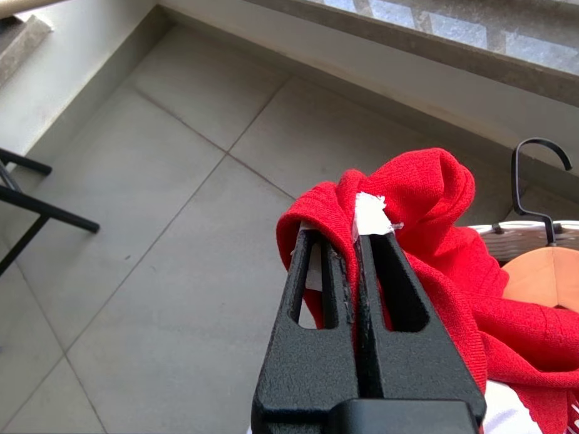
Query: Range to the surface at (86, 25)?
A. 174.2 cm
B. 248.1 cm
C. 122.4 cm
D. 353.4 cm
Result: C
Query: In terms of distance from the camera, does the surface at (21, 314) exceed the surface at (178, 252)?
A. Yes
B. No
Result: A
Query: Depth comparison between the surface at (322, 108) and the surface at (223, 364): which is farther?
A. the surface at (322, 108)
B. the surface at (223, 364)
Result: A
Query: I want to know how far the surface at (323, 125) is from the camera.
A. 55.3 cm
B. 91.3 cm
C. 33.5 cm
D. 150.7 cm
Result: B
